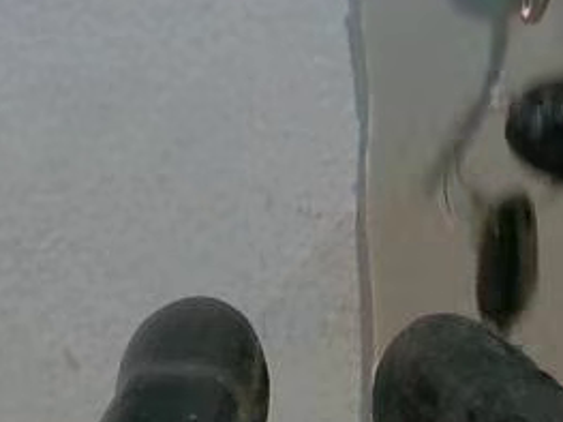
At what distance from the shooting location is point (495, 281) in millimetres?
287

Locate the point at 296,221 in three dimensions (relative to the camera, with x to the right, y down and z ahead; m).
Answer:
(0.005, 0.004, 0.279)

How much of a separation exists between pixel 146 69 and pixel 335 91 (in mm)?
58

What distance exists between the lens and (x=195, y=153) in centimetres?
27.2

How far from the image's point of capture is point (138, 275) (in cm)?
27.7

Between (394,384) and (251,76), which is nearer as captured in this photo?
(394,384)

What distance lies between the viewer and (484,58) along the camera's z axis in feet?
0.899

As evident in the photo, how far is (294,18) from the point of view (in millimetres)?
269

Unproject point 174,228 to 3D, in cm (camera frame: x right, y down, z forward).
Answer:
(-3.4, 0.6, 27.5)

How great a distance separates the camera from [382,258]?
0.929 feet

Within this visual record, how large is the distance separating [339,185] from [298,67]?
0.127ft

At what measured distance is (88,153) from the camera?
268 millimetres

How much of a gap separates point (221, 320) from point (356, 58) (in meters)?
0.187

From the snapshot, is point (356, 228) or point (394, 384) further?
point (356, 228)

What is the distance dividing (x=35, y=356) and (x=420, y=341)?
0.687 ft

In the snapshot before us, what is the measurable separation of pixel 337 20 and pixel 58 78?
8.6cm

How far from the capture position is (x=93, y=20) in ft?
0.859

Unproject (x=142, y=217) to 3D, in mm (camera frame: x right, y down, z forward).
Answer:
(-44, 2, 274)

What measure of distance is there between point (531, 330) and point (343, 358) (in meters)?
0.064

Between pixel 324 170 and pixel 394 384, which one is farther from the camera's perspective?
pixel 324 170

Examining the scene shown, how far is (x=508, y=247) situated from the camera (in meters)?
0.285
